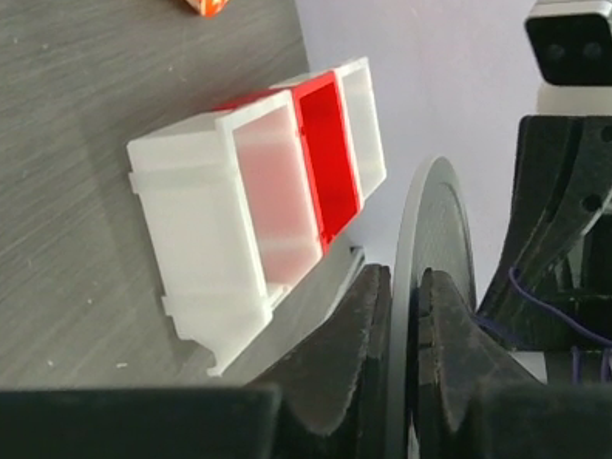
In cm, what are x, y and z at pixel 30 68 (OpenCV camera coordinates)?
(-14.9, -8.9, 38.8)

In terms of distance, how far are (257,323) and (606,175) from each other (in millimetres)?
273

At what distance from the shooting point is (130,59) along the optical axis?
0.472 metres

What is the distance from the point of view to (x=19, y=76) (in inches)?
14.98

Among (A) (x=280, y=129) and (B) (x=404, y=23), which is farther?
(B) (x=404, y=23)

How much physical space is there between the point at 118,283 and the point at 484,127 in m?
0.511

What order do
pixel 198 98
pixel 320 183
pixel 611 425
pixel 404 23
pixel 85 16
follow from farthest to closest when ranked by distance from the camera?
pixel 404 23 > pixel 320 183 > pixel 198 98 > pixel 85 16 > pixel 611 425

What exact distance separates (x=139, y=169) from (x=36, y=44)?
10.2 centimetres

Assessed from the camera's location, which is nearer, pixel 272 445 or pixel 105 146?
pixel 272 445

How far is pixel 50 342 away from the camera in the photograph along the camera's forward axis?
39.3cm

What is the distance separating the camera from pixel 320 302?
30.59 inches

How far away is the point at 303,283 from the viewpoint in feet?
2.410

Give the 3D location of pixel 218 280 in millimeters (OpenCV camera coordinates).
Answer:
(-56, 34, 469)

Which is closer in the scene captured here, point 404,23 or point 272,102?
point 272,102

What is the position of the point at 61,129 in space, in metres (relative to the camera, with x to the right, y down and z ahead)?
(-0.139, -0.059, 0.407)

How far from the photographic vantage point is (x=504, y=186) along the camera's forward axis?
82.2 cm

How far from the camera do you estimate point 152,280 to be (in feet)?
1.574

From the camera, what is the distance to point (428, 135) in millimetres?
824

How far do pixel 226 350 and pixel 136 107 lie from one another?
0.179m

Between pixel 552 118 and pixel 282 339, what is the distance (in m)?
0.443

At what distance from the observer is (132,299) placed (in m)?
0.460

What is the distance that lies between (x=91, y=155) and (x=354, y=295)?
1.132ft

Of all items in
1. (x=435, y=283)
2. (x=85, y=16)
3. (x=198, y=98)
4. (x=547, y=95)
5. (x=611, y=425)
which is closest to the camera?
(x=611, y=425)
